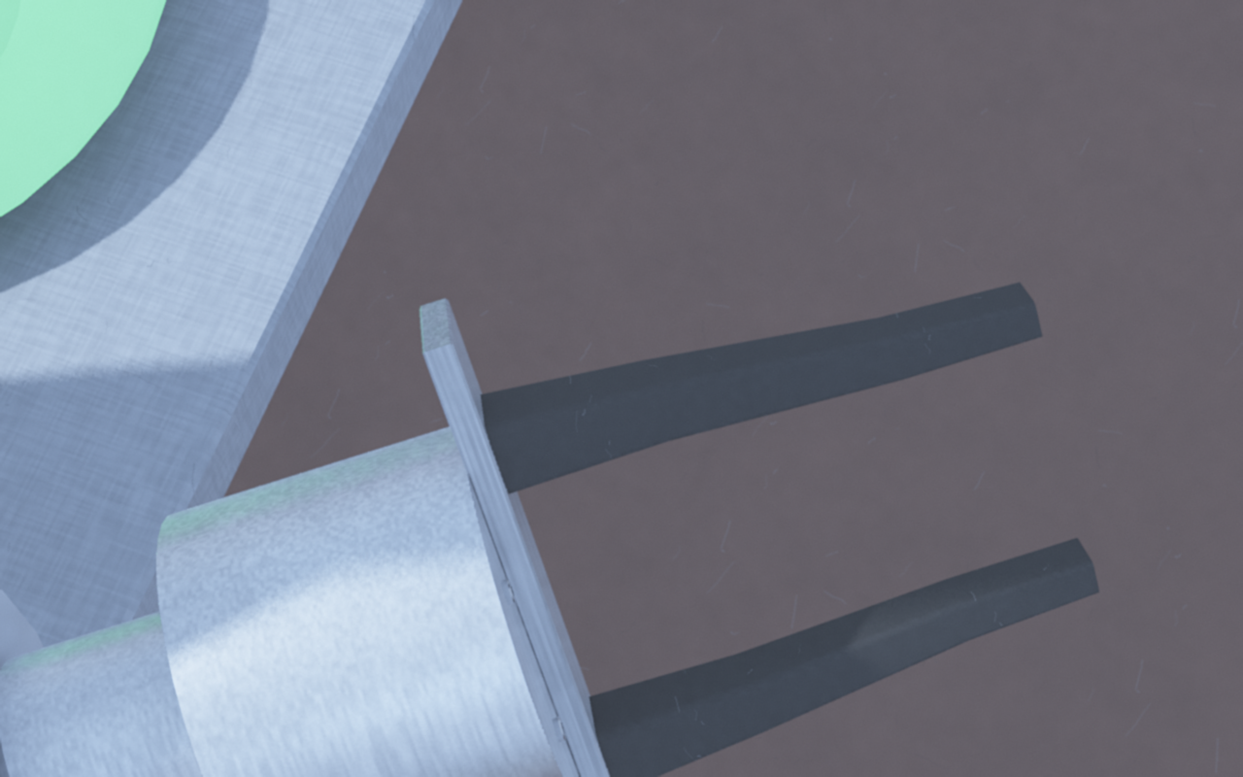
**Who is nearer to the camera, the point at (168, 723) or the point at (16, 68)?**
the point at (168, 723)

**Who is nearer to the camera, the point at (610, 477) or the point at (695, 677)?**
the point at (695, 677)

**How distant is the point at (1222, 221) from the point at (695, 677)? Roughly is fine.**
approximately 1.4 m

